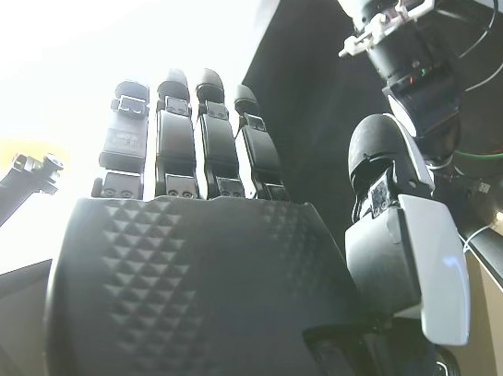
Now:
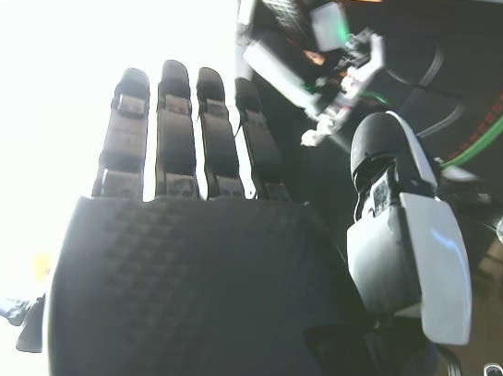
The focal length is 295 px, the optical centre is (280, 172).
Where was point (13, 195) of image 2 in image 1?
out of view
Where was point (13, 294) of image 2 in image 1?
out of view
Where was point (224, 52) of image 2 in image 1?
out of view
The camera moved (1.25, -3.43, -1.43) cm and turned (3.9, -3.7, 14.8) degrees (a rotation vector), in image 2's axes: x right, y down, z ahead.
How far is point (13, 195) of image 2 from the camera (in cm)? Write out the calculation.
Same point in image 1: out of view, so can't triangulate
Depth by eye ≈ 28.5 cm
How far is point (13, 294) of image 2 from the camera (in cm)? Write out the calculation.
Same point in image 1: out of view, so can't triangulate
Depth by eye ≈ 29.4 cm
